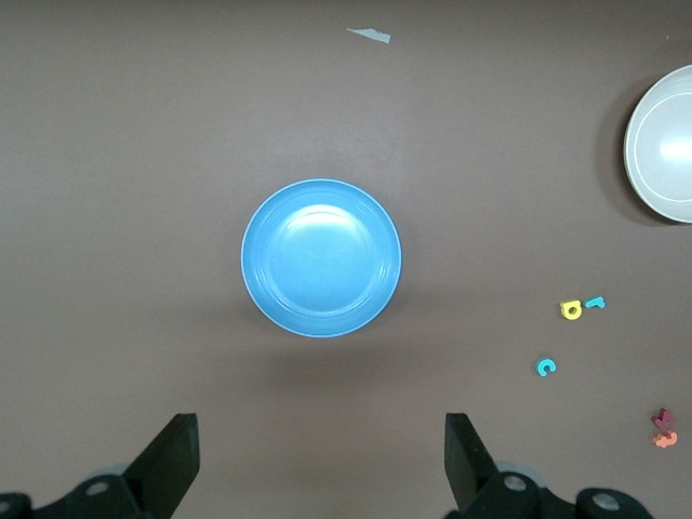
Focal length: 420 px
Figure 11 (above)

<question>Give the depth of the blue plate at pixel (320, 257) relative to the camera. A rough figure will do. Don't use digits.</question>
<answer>fifty-four centimetres</answer>
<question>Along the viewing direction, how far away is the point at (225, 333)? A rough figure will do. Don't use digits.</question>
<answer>fifty-five centimetres</answer>
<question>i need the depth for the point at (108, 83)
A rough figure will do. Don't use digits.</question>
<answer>fifty-one centimetres</answer>
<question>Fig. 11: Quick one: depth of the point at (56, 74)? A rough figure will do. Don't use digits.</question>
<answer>fifty centimetres</answer>
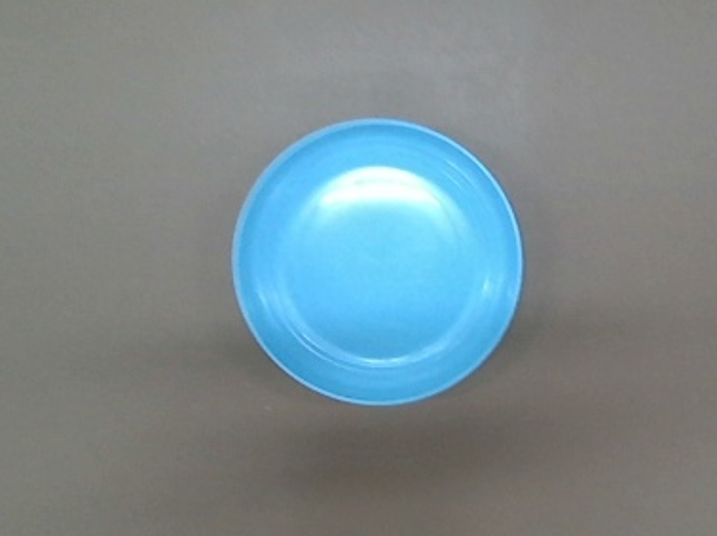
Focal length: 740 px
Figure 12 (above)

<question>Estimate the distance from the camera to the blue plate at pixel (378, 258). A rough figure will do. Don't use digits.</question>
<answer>fifty-two centimetres</answer>
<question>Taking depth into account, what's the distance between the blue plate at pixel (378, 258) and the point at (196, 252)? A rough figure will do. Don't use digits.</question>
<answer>thirteen centimetres</answer>
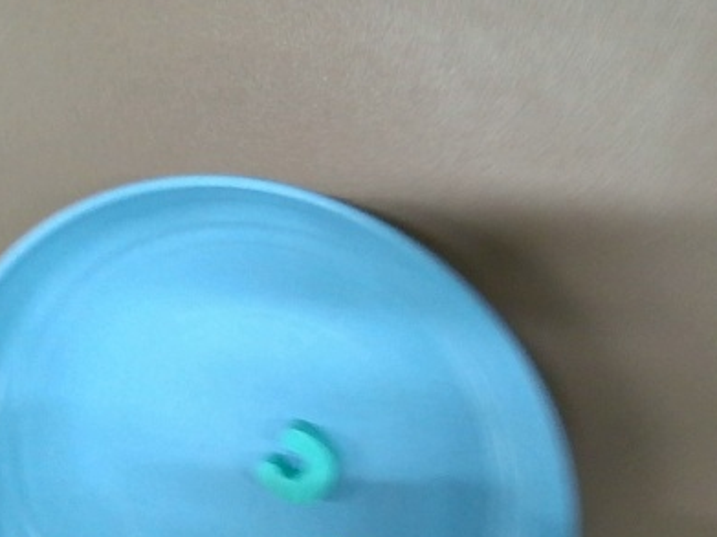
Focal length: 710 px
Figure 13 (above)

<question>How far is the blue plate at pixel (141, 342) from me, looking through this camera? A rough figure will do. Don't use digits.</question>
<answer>twenty-two centimetres</answer>
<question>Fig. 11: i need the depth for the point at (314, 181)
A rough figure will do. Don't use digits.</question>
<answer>fifty-one centimetres</answer>
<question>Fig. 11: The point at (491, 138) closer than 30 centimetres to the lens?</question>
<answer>no</answer>
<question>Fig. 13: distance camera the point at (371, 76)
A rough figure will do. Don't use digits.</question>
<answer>twenty centimetres</answer>
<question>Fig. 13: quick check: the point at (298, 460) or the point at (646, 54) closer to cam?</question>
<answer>the point at (646, 54)</answer>
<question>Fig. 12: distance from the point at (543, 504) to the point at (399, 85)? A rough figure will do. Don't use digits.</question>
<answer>thirty-three centimetres</answer>
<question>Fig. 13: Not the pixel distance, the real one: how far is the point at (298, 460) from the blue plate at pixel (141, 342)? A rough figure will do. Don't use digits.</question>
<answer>six centimetres</answer>
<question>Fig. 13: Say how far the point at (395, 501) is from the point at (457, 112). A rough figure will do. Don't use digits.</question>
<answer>eleven centimetres</answer>
